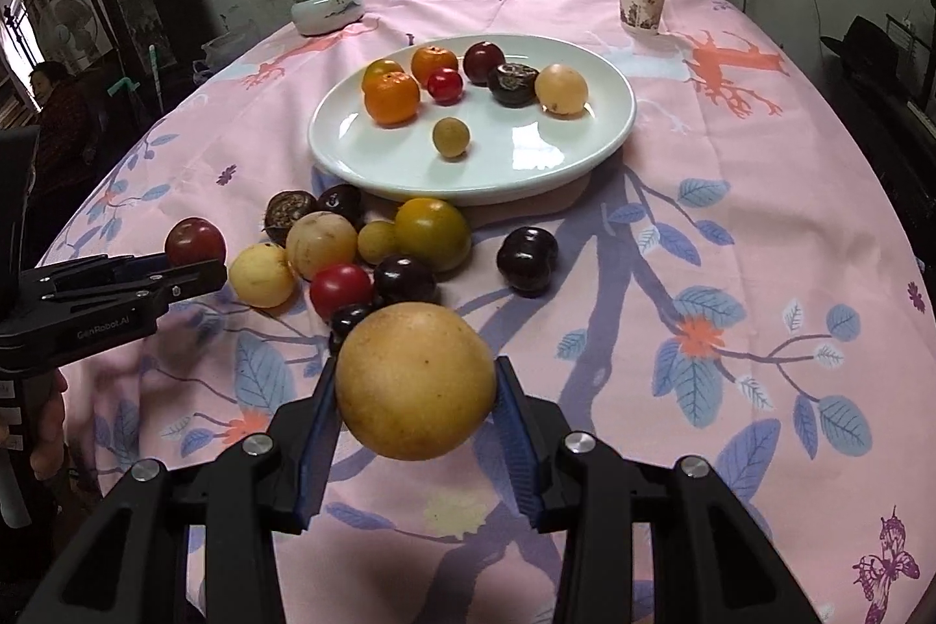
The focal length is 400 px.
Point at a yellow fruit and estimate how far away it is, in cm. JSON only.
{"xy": [416, 381], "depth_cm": 9.8}
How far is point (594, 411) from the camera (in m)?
0.153
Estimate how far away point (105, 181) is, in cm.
42.5
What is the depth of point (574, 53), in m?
0.308
